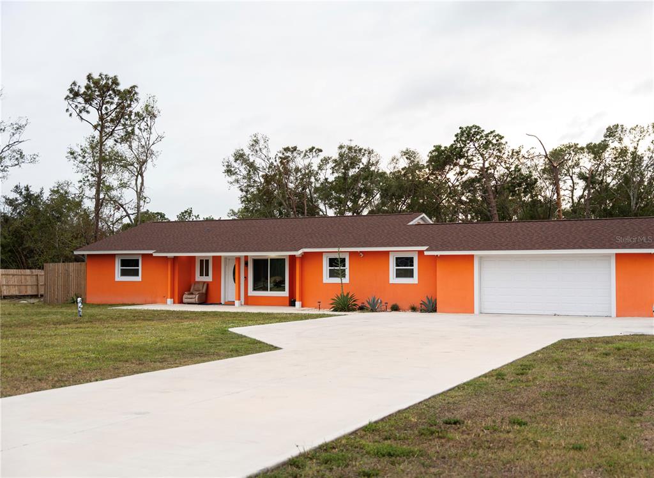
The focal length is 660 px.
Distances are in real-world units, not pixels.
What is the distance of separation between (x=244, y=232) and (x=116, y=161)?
2155 centimetres

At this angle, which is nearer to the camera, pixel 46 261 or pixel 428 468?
pixel 428 468

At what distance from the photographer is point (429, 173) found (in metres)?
48.5

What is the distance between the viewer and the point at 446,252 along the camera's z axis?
23.1m

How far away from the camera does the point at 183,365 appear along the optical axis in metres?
10.8

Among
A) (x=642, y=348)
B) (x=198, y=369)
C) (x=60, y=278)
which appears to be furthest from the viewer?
(x=60, y=278)

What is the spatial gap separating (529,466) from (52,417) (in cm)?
483

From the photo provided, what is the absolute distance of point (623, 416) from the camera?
7121mm

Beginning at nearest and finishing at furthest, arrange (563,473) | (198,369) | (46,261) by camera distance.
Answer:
(563,473) → (198,369) → (46,261)

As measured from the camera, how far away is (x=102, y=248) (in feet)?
95.5

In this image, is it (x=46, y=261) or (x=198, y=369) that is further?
(x=46, y=261)

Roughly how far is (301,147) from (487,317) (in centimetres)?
3306

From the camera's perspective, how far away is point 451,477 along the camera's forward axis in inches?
203

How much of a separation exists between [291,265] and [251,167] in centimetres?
2625

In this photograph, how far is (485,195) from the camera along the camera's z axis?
4778cm

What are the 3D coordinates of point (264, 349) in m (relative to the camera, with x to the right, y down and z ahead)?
(-1.23, 2.17, 12.88)

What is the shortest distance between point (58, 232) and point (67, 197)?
254cm

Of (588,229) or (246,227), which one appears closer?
(588,229)

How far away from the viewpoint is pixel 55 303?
29.7 m

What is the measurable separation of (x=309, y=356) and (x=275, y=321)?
25.9 ft

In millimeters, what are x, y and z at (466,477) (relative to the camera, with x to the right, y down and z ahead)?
(1090, 1863, 5141)

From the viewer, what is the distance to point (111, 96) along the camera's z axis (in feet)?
145

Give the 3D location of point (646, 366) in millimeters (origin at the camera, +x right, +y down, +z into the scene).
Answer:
(5072, 2022, 10445)
